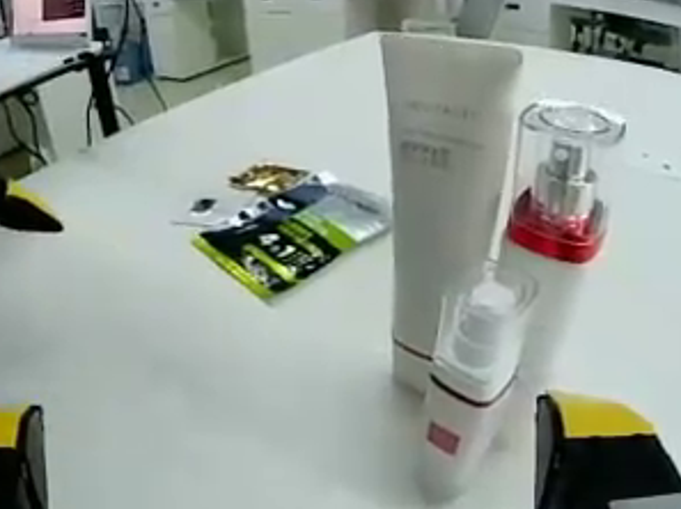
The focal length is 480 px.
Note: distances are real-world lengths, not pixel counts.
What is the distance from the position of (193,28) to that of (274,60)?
1.027m

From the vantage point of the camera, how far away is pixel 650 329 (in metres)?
0.290

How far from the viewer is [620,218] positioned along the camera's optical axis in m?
0.402

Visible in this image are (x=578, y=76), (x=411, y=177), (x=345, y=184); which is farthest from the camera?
(x=578, y=76)

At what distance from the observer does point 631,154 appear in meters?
0.514

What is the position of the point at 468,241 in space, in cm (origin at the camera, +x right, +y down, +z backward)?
(5.5, -0.5, -20.4)

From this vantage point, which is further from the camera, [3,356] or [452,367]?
[3,356]

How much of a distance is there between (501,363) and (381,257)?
0.733 ft

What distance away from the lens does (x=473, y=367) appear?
162 millimetres

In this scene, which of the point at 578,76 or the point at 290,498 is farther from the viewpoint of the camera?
the point at 578,76

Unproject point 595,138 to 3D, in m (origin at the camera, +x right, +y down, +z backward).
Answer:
(0.088, -0.037, -0.147)

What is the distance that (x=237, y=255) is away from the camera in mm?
388

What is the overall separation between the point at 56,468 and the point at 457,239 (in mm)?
245

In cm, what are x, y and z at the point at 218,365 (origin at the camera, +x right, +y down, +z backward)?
(-7.5, 7.1, -29.3)

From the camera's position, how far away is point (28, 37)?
681mm

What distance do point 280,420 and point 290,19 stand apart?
2.886 meters

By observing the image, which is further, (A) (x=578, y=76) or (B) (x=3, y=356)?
(A) (x=578, y=76)

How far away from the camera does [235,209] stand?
44.9 centimetres

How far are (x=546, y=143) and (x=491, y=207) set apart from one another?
40 mm

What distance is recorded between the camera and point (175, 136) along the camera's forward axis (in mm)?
625

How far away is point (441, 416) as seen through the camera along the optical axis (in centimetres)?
18.1

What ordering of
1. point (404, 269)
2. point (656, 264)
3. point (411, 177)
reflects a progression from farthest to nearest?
point (656, 264) → point (404, 269) → point (411, 177)

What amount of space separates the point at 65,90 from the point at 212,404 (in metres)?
2.198
